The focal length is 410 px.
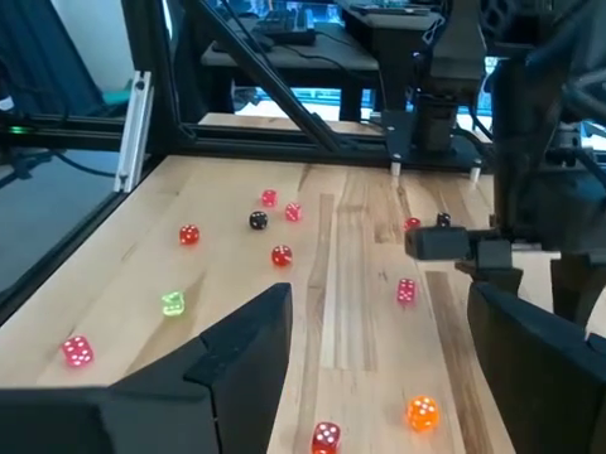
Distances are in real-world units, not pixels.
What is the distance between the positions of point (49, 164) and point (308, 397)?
8.602ft

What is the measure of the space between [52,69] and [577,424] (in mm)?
2890

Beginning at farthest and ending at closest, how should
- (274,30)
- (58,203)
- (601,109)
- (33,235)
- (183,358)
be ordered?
(58,203), (33,235), (274,30), (601,109), (183,358)

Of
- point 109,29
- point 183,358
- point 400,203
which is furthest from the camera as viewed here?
point 109,29

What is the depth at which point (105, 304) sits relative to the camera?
328 mm

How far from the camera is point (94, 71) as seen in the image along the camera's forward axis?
3.048 meters

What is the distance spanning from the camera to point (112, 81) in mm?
3121

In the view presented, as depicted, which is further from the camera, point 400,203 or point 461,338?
point 400,203

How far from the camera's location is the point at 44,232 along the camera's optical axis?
1.826 meters

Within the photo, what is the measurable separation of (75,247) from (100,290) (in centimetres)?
7.4

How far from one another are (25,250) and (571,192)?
1.953 m

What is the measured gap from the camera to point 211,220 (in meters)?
0.433

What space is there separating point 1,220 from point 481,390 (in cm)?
218.4

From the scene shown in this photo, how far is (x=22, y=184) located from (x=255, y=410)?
8.341ft

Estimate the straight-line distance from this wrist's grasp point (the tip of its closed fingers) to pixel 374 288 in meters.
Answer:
0.241

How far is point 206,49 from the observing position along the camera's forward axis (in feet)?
2.749

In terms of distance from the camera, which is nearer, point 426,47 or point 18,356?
point 18,356

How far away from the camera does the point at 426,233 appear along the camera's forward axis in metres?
0.251

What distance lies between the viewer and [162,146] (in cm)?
55.4

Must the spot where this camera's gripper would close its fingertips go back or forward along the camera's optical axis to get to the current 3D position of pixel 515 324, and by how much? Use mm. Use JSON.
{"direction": "back", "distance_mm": 31}

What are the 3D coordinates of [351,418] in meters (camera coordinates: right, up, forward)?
(0.030, -0.115, 0.243)

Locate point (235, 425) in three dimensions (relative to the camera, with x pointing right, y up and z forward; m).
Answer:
(-0.011, -0.032, 0.068)

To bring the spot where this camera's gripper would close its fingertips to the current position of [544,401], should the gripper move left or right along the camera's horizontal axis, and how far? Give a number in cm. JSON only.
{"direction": "right", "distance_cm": 2.0}

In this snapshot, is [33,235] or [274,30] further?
[33,235]

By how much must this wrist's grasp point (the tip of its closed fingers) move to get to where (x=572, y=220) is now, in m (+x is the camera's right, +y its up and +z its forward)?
(0.122, 0.022, 0.096)

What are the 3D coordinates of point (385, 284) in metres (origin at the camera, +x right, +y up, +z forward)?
(0.072, -0.050, 0.347)

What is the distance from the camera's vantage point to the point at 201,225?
42.4 cm
